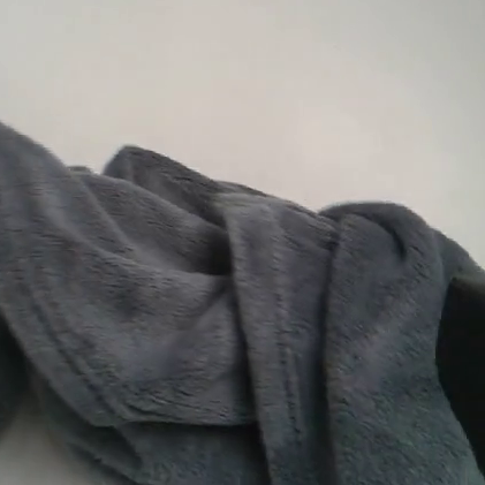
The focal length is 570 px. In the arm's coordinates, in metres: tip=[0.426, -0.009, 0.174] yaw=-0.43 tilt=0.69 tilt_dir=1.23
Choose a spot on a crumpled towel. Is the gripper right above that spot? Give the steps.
Crumpled towel: at (189, 313)
Going straight down, the gripper lands at: (227, 360)
Error right in the image ≈ -0.016 m
Error up in the image ≈ 0.019 m
Image right, in the arm's axes = (cos(yaw), sin(yaw)) = (cos(-0.43), sin(-0.43)) = (0.909, -0.417)
Image up, in the arm's axes = (-sin(yaw), cos(yaw)) = (0.417, 0.909)
Move = error right × image right + error up × image up = -0.016 × (0.909, -0.417) + 0.019 × (0.417, 0.909) = (-0.007, 0.024) m
Target = tip + move = (0.426, -0.009) + (-0.007, 0.024) = (0.419, 0.015) m
Length of the move = √((-0.007)² + 0.024²) = 0.025 m
Lined up (within 0.02 m)? 0.025 ≥ 0.02, so no
